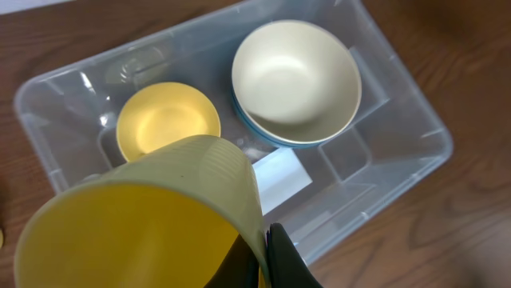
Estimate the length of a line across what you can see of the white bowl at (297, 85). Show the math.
Real size: about 16.6 cm
Edge pixels: (276, 21), (316, 143)
Size in pixels = sqrt((316 - 276)^2 + (143 - 21)^2) = 128 px
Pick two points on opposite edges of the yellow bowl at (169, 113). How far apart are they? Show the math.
Real size: about 11.4 cm
Edge pixels: (116, 130), (212, 103)
Size in pixels = sqrt((212 - 116)^2 + (130 - 103)^2) = 100 px
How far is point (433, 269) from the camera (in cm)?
41.4
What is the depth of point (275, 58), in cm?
36.3
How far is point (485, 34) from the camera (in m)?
0.564
